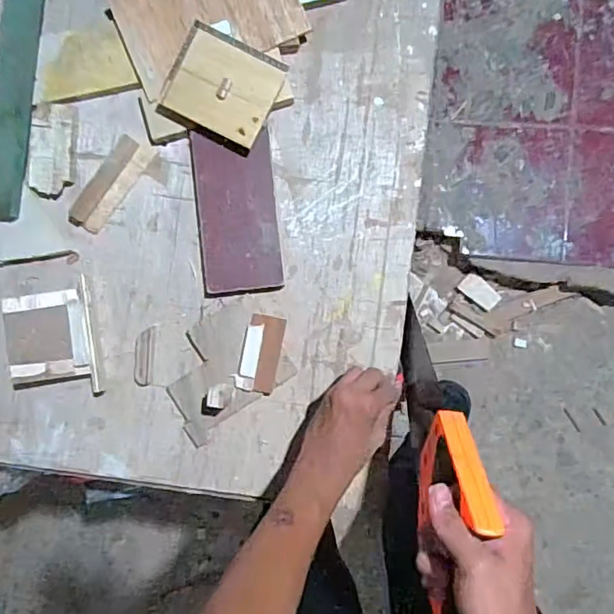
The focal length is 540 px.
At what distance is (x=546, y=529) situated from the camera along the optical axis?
50.69 inches

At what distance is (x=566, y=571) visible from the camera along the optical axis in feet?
4.203

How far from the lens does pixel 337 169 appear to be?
643 millimetres

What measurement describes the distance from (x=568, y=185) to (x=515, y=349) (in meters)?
0.394

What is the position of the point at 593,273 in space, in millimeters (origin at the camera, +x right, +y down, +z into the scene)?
(644, -76, 1213)

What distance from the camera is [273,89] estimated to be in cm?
60.1

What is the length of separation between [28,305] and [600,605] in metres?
1.396

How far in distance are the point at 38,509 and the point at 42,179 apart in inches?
44.95

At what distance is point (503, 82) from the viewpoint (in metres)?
1.220

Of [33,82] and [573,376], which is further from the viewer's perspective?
[573,376]

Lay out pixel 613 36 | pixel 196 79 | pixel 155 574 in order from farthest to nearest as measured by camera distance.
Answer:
pixel 155 574 → pixel 613 36 → pixel 196 79

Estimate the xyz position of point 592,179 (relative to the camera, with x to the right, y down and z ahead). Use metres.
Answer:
(0.641, -0.287, 1.211)

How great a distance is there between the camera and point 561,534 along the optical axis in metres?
1.287

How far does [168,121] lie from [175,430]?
370 mm

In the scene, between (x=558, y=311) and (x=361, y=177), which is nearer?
(x=361, y=177)

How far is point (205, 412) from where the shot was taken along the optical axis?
633 millimetres

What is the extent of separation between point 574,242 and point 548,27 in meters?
0.496

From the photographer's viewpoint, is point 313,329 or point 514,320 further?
point 514,320

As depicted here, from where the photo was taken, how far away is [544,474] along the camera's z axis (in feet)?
4.226

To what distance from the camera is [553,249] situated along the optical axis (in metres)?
1.213

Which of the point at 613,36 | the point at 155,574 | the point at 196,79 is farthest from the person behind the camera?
the point at 155,574

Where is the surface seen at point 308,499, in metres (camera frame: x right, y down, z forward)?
(0.002, 0.177, 0.496)

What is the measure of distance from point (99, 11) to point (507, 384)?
1.124 meters
